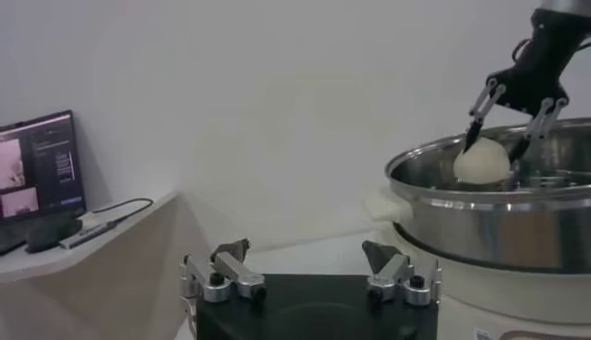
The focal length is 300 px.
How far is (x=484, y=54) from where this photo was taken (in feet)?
2.000

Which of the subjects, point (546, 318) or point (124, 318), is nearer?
point (546, 318)

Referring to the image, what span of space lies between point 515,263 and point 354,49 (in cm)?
52.1

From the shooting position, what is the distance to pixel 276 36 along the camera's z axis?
0.666 m

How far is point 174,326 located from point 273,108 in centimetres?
66.7

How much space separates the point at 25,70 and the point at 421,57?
3.094ft

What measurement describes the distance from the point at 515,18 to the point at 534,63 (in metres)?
0.325

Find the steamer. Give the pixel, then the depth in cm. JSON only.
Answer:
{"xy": [499, 222], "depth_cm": 26.2}

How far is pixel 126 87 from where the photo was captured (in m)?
0.725

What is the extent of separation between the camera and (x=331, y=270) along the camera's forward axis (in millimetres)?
605

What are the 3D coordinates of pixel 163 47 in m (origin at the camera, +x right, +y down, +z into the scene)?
(-0.308, -0.286, 0.699)

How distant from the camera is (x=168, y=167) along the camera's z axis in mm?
750

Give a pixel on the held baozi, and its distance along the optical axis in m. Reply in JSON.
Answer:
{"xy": [482, 163], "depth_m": 0.400}

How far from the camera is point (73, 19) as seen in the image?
2.338ft

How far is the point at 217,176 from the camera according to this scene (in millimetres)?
741

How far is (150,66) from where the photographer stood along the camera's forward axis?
709mm

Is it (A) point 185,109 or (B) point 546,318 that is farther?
(A) point 185,109

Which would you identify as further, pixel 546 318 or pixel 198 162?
pixel 198 162

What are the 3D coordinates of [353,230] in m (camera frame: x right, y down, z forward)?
(0.134, 0.140, 0.723)
